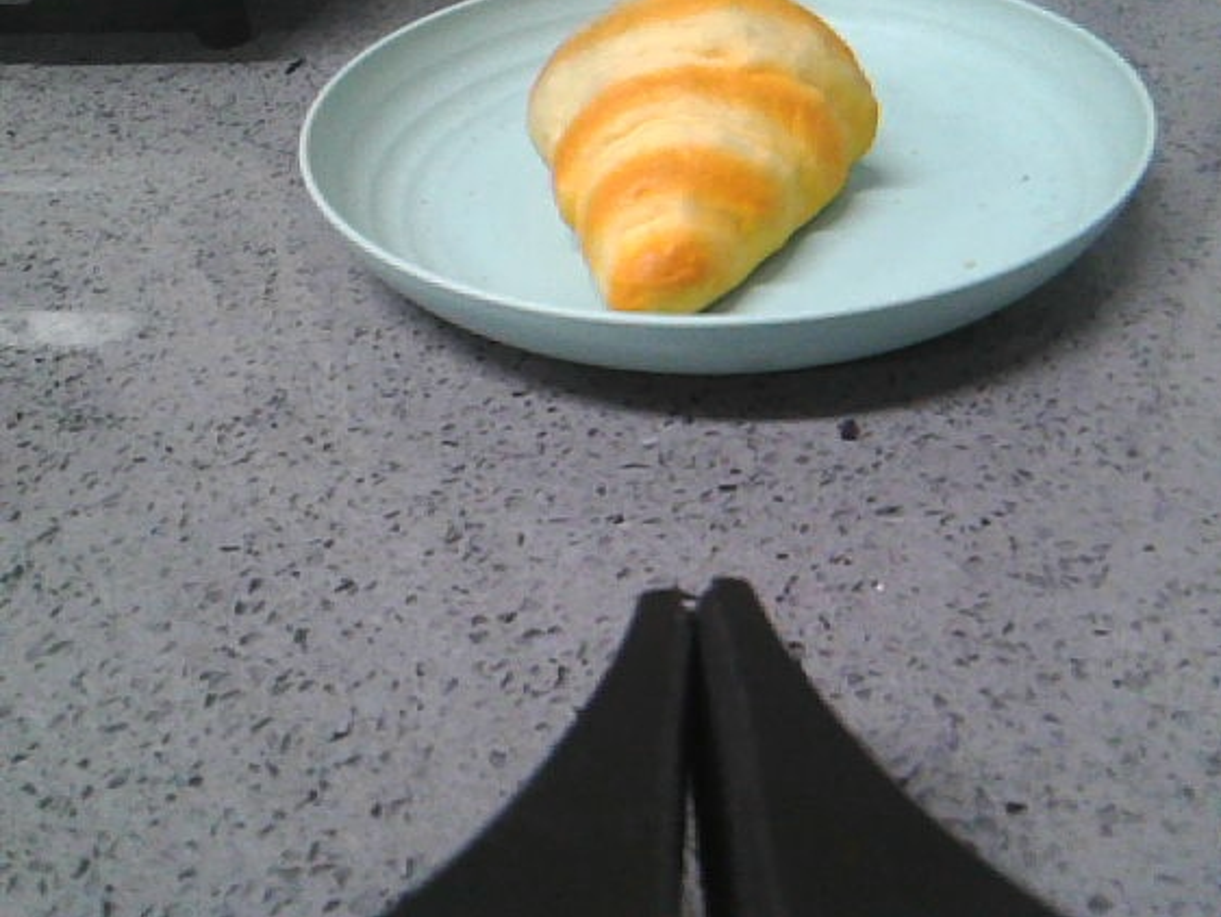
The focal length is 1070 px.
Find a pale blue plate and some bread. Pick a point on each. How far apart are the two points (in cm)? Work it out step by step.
Pale blue plate: at (1000, 137), depth ≈ 28.9 cm
Bread: at (696, 124), depth ≈ 22.9 cm
Difference in the image plane ≈ 8.3 cm
Depth difference = 28.9 − 22.9 = 6.0 cm
Distance = √(difference in the image plane² + depth difference²) = √(8.3² + 6.0²) = 10.2 cm
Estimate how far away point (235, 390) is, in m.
0.219
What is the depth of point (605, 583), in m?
0.176
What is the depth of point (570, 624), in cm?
16.9
